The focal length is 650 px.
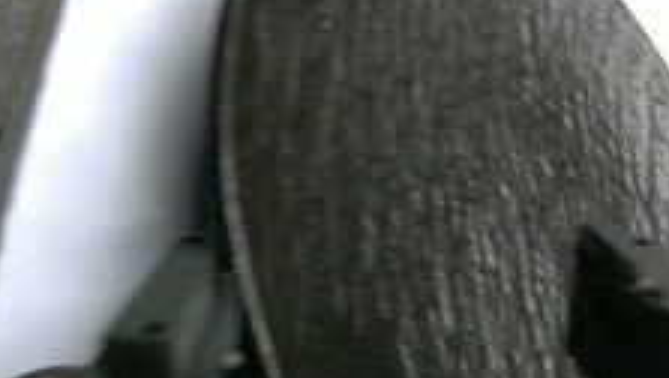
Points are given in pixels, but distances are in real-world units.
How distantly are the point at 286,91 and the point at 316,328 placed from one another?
34 mm

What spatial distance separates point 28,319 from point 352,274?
4.4 centimetres

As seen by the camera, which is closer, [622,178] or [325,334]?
[325,334]

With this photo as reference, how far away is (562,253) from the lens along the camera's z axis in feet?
0.531

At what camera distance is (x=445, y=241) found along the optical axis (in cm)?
12.2

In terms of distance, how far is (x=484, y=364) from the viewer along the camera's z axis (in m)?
0.115

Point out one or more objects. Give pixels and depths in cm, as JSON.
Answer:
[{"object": "plate", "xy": [445, 208], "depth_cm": 12.7}]

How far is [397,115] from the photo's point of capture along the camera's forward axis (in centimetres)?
12.4

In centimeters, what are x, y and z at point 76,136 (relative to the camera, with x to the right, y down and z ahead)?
(-3.9, -0.8, 9.9)

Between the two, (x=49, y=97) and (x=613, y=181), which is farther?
(x=613, y=181)

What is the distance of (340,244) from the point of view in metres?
0.095

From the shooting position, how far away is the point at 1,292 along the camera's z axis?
84 mm

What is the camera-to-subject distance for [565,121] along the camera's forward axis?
0.604 ft

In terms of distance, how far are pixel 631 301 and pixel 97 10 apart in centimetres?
9.4

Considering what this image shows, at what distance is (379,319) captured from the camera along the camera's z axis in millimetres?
96

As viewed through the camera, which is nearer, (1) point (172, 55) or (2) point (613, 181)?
(1) point (172, 55)

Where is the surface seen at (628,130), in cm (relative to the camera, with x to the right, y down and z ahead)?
(9.3, -1.8, 20.3)

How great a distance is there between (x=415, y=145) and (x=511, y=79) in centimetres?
5.9
